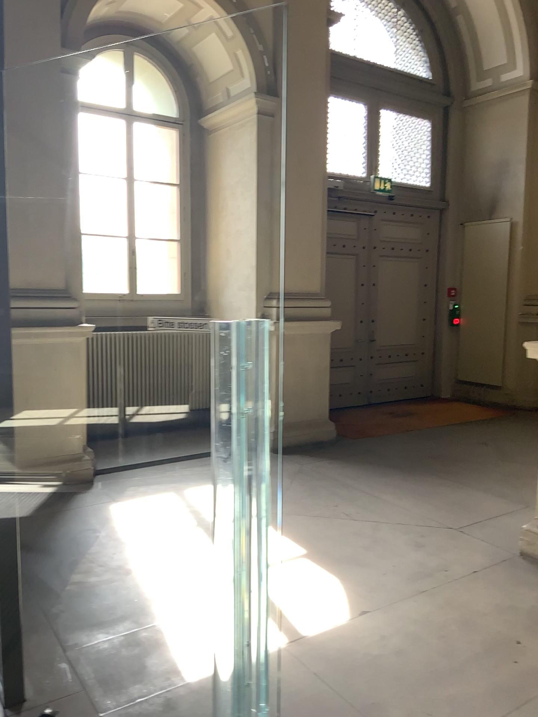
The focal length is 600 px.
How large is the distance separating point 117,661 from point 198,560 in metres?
1.00

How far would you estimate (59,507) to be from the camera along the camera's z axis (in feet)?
14.1

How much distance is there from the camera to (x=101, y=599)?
3.08 meters

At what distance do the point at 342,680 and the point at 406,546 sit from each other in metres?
1.43

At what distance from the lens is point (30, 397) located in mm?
4715

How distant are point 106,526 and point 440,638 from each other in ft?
7.25

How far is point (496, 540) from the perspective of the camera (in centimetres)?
387

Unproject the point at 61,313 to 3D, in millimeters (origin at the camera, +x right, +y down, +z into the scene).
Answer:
(-1623, -291, 4699)

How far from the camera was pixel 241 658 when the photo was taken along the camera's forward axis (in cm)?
160

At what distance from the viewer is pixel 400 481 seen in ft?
16.4

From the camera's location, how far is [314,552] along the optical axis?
12.0 ft

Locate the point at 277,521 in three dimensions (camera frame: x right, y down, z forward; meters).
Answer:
(0.07, 1.18, 4.12)

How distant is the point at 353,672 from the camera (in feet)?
8.24

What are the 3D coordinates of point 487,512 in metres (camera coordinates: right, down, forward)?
(1.59, 1.18, 4.34)

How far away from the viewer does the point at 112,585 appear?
3217 millimetres

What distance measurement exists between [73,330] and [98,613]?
8.00 ft
